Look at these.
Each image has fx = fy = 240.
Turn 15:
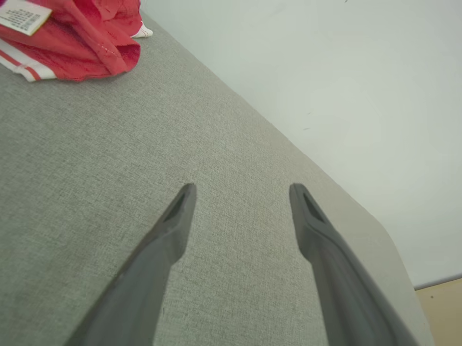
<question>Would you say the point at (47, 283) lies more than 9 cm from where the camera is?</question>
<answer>yes</answer>
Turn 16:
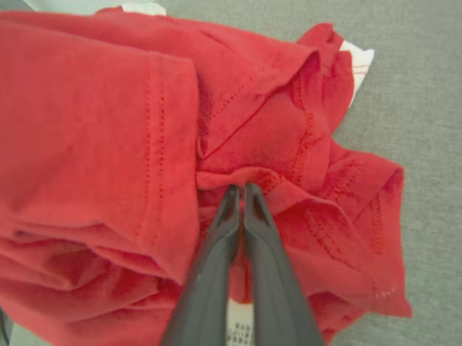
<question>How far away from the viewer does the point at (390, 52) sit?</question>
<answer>approximately 13.6 cm</answer>
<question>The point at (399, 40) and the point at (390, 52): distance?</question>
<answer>approximately 1.2 cm</answer>
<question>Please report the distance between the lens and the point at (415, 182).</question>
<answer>approximately 11.1 cm</answer>
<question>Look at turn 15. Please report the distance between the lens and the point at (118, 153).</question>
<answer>approximately 17.5 cm</answer>
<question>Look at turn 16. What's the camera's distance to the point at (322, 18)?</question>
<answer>approximately 16.3 cm</answer>
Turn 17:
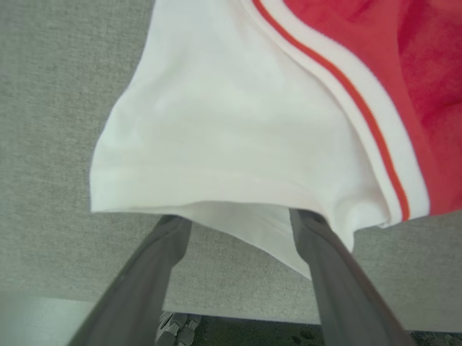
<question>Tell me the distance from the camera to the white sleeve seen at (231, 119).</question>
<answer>approximately 9.7 cm</answer>
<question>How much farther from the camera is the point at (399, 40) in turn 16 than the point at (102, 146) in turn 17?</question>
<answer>3.3 cm</answer>
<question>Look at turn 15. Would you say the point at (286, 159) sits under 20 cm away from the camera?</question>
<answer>no</answer>
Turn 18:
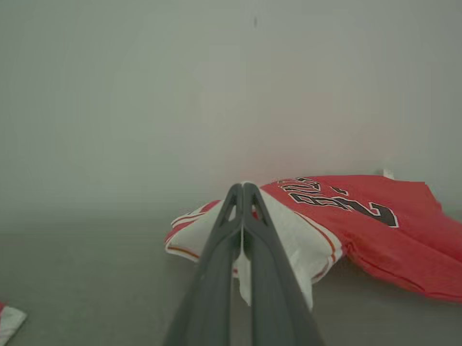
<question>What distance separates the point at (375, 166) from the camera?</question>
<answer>approximately 43.9 cm</answer>
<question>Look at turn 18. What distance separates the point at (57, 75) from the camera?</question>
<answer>approximately 29.8 cm</answer>
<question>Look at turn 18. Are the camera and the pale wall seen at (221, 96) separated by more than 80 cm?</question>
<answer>no</answer>
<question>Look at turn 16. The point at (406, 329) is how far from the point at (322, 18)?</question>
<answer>approximately 19.3 cm</answer>
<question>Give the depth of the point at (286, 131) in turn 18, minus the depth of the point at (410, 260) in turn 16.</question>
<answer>27.5 cm</answer>
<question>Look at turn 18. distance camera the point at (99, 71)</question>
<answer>approximately 30.1 cm</answer>
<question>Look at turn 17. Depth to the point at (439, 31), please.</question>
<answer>approximately 8.9 cm</answer>
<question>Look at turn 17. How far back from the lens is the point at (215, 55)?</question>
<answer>approximately 9.2 cm</answer>
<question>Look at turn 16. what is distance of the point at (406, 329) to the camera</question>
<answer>approximately 9.7 cm</answer>
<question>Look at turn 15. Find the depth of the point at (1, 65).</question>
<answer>approximately 15.0 cm</answer>
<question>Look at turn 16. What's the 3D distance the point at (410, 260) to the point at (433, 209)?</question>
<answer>approximately 2.7 cm</answer>
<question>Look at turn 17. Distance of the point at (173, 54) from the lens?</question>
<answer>approximately 9.4 cm</answer>
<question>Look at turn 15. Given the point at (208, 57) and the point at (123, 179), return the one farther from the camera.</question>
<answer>the point at (208, 57)</answer>
